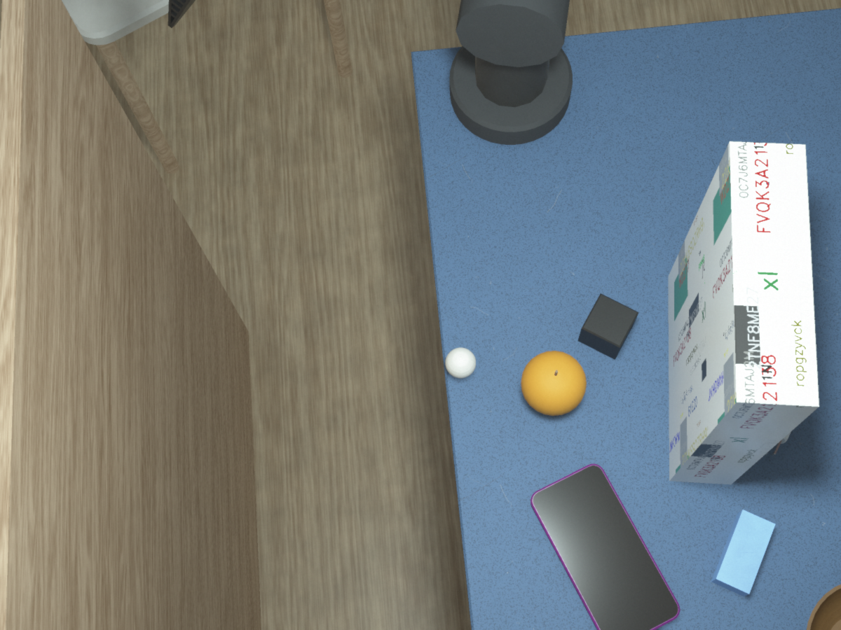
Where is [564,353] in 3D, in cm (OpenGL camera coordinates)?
(13.2, -3.6, -103.7)

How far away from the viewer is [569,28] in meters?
2.19

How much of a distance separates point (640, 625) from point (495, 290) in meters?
0.34

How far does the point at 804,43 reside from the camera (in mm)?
1187

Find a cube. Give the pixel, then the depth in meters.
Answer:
[607,326], 1.048 meters

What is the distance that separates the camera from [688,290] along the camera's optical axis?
38.85 inches

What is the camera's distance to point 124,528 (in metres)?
1.11

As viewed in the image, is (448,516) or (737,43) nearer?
(737,43)

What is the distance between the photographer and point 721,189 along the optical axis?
0.87 metres

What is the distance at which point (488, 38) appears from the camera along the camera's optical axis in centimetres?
100.0

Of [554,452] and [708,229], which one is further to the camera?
[554,452]

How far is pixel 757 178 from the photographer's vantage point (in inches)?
32.79

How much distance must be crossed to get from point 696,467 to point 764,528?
9.0 cm

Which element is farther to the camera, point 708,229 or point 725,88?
point 725,88

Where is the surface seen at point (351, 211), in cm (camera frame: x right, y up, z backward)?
(-12.7, 19.2, -208.2)

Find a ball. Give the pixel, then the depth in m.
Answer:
[460,362], 1.053 m

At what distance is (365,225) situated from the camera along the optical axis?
2071 millimetres

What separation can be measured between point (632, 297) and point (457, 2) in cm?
128.3

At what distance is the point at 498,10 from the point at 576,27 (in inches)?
50.97
